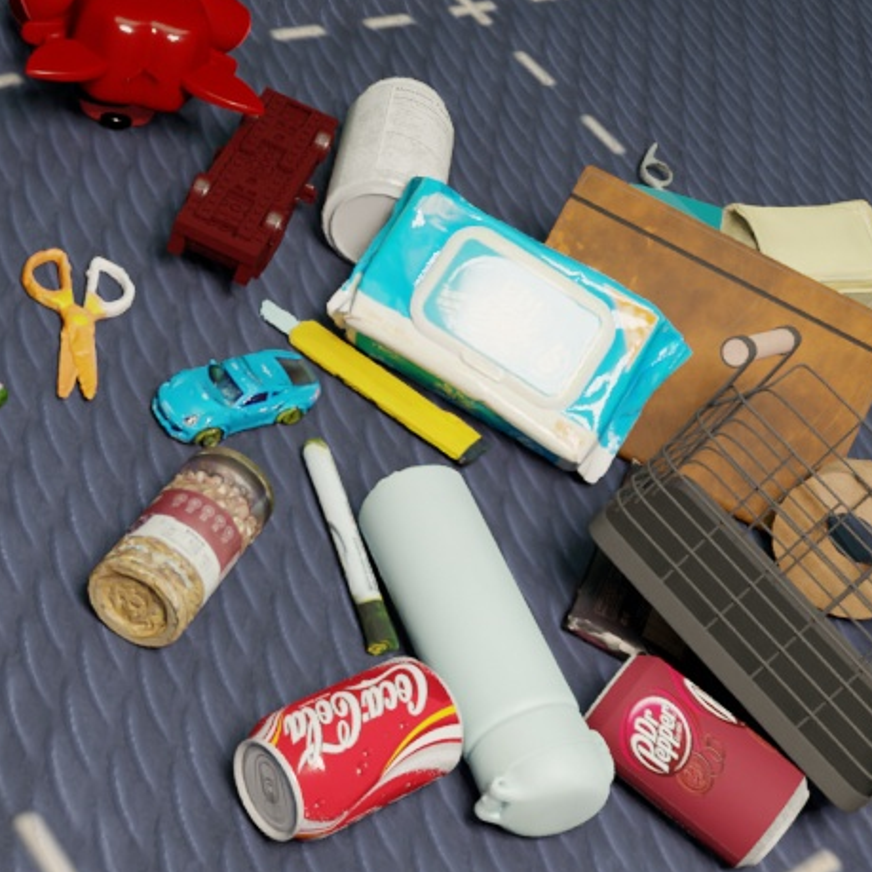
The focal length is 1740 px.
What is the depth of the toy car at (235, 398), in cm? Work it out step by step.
Edge pixels: (154, 417), (314, 376)
Real size across the line of sight ≈ 9.7 cm
Apparent size = √((314 - 154)² + (417 - 376)²) = 165 px
Distance from the camera = focal length · real size / apparent size = 1740 · 9.7 / 165 = 102.3 cm
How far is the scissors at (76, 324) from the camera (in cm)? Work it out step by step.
Edge pixels: (61, 248), (61, 399)
Real size across the line of sight ≈ 9.0 cm
Apparent size = 399 - 248 = 151 px
Distance from the camera = focal length · real size / apparent size = 1740 · 9.0 / 151 = 103.7 cm
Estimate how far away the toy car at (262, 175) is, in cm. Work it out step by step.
Edge pixels: (314, 107), (203, 259)
Real size across the line of sight ≈ 12.3 cm
Apparent size = √((314 - 203)² + (259 - 107)²) = 188 px
Distance from the camera = focal length · real size / apparent size = 1740 · 12.3 / 188 = 113.8 cm
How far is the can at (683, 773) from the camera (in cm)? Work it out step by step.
Edge pixels: (603, 688), (785, 833)
Real size across the line of sight ≈ 12.3 cm
Apparent size = √((785 - 603)² + (833 - 688)²) = 233 px
Distance from the camera = focal length · real size / apparent size = 1740 · 12.3 / 233 = 91.9 cm
